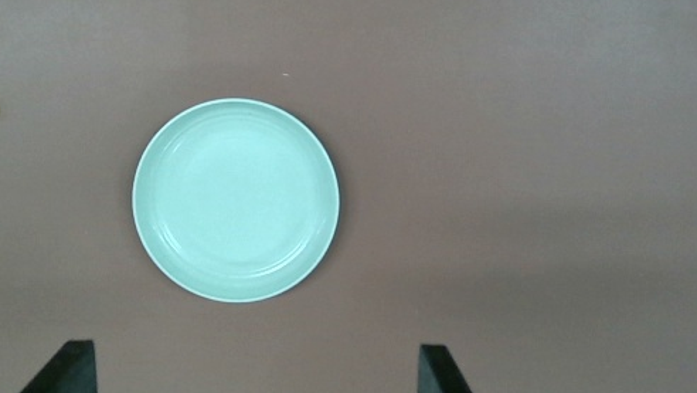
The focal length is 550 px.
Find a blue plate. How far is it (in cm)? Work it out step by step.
Location: (235, 189)
Edges: (132, 200), (339, 200)
Apparent size = 339 − 132 = 207 px
Actual size ≈ 19.9 cm
Depth = focal length × actual size ÷ apparent size = 550 × 19.9 ÷ 207 = 52.9 cm
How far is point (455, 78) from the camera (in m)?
0.53
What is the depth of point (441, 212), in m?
0.55
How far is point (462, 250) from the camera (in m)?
0.55
